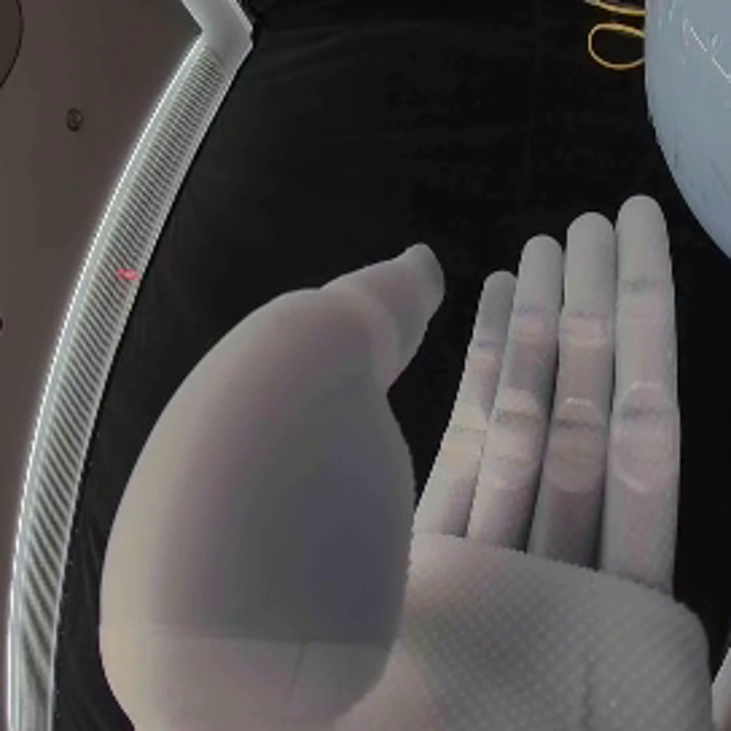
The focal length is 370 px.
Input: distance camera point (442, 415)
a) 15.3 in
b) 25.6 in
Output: b)
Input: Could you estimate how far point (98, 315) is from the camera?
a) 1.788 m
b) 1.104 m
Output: b)
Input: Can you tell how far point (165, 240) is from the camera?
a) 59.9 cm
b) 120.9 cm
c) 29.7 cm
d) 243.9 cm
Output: b)
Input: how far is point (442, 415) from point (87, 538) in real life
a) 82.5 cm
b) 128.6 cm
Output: b)
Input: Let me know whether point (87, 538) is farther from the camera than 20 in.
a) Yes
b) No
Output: a)
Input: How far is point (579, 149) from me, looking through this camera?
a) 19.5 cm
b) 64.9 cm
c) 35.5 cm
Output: b)
